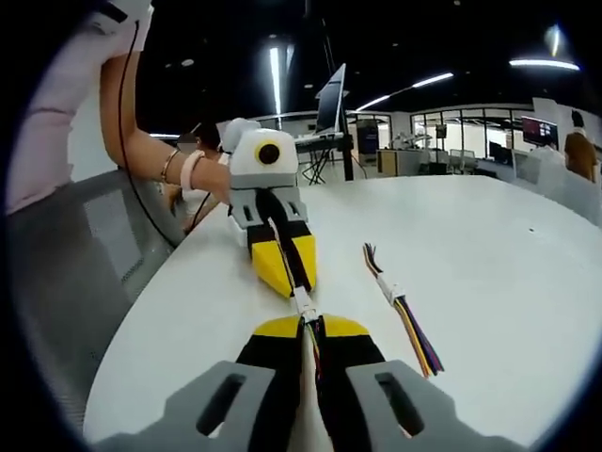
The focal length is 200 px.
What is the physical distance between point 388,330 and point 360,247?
0.12m

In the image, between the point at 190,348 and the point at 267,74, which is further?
the point at 267,74

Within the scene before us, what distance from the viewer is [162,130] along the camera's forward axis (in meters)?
3.61

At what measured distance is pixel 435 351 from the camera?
0.294 ft

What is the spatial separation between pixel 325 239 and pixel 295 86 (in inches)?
200.10

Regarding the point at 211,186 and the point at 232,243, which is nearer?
the point at 211,186

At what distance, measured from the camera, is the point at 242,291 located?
176mm

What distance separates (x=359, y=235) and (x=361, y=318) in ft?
0.47

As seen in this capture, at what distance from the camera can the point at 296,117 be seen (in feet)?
17.86

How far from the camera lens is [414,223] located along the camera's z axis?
0.907 feet

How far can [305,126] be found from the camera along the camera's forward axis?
554.6 centimetres

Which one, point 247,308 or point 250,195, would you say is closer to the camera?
point 247,308

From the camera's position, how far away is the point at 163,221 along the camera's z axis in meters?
0.29

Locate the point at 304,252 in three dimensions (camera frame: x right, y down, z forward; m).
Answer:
(-0.003, 0.019, 0.166)

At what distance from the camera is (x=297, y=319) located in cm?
10.9

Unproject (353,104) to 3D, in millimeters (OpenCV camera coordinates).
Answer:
(1389, -3845, 5055)

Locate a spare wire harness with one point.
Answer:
(403,309)

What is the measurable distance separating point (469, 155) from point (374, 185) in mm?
5399
